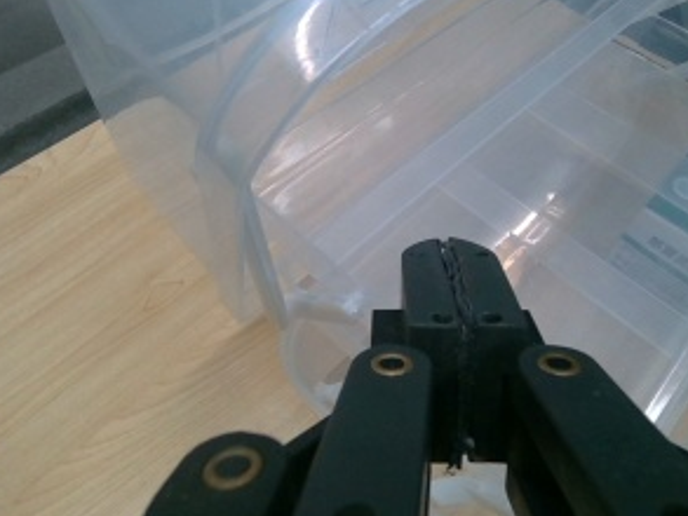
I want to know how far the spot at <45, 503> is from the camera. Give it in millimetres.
The spot at <45, 503> sits about 300 millimetres away.
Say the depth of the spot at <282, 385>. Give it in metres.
0.328 metres from the camera.
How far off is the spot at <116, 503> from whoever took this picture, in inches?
11.8 inches, roughly.
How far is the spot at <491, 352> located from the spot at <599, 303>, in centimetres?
Straight line: 29.9 centimetres.
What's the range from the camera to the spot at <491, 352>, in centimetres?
7.9 centimetres, roughly.
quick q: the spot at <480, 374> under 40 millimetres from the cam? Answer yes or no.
No.
